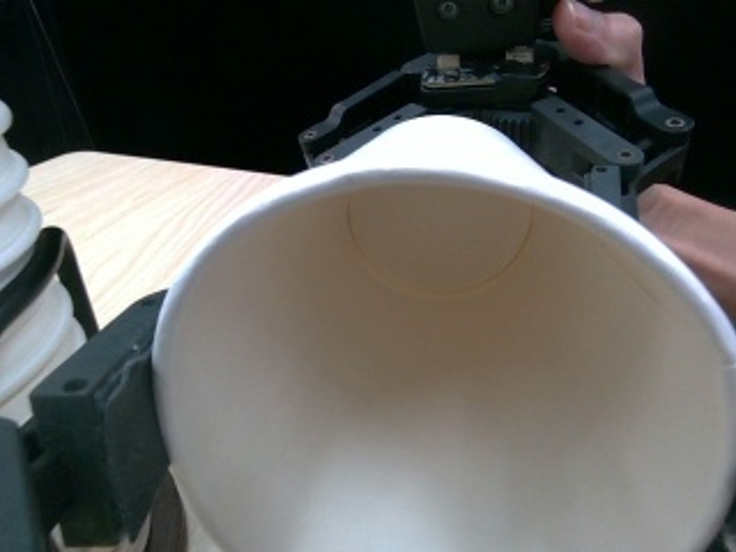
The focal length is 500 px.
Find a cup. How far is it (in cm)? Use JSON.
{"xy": [451, 357], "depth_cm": 12.9}
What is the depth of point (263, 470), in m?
0.09
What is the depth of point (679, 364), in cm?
7.1
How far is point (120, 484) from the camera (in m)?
0.07
